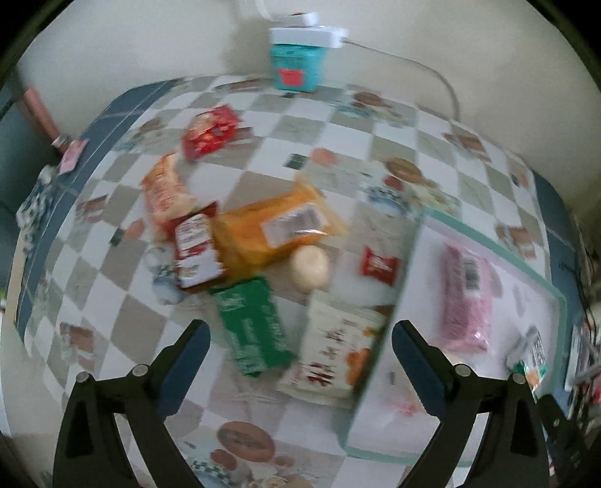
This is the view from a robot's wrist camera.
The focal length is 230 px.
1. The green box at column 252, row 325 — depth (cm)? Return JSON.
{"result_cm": 16.6}
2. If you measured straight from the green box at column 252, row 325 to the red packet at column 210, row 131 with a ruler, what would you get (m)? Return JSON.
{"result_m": 0.244}
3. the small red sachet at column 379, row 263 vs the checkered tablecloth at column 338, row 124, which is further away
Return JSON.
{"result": "checkered tablecloth"}
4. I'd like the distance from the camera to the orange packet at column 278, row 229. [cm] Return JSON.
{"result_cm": 17.6}
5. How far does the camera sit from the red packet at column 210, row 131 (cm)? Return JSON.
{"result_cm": 25.1}
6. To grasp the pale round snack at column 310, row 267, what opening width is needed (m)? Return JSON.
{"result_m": 0.033}
